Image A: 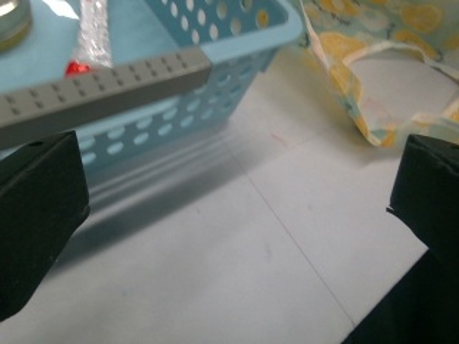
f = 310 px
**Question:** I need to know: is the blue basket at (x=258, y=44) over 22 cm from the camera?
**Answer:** nope

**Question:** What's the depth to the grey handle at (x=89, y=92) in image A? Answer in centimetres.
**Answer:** I'd say 9.8 cm.

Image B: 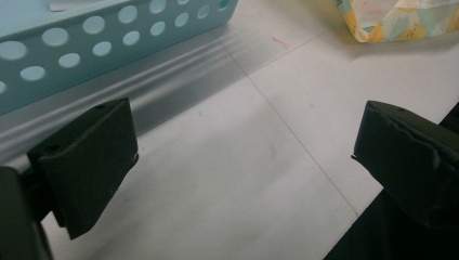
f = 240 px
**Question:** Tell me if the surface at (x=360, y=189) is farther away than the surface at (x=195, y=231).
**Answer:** yep

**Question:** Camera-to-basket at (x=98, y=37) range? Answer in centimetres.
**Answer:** Approximately 10.3 cm.

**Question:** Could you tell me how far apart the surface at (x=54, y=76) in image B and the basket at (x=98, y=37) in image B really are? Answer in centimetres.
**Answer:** Close to 2.9 cm.

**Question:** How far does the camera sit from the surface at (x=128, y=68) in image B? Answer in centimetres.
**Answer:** That's 13.7 cm.

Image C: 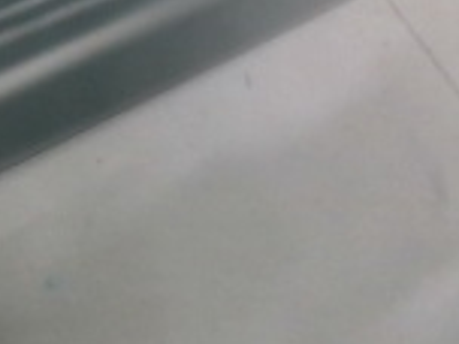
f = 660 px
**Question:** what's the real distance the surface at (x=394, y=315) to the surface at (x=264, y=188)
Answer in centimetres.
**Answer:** Looks like 3.6 cm.

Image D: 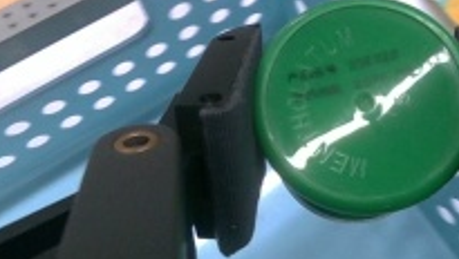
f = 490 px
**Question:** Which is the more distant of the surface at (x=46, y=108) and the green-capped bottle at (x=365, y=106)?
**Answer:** The surface at (x=46, y=108) is farther.

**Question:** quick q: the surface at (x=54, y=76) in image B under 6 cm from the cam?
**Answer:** nope

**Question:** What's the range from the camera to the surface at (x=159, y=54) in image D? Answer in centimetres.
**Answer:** 20.9 cm from the camera.

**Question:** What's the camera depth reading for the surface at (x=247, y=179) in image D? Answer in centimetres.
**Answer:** Roughly 8.6 cm from the viewpoint.

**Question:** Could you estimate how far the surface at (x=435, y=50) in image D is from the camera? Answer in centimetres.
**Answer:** I'd say 8.4 cm.

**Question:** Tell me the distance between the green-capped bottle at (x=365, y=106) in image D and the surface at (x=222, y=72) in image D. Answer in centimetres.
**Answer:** 2.7 cm

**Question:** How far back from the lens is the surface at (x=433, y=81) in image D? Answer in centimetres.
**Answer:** It's 8.3 cm away.

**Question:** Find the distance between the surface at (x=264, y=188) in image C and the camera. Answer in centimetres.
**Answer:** 13.7 cm.

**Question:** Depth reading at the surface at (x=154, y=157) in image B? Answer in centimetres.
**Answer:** Estimated at 12.2 cm.

